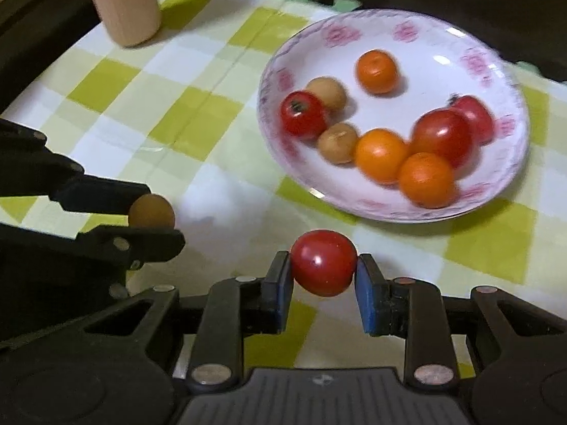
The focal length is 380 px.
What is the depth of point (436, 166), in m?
0.195
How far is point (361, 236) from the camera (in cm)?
22.6
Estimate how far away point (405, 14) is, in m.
0.282
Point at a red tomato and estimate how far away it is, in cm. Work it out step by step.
Location: (323, 262)
Edge pixels: (311, 293), (333, 231)
Span in pixels = sqrt((333 - 311)^2 + (293 - 231)^2) = 66 px
True span ≈ 2.6 cm
Depth = focal length * true span / span in pixels = 380 * 2.6 / 66 = 15.0 cm
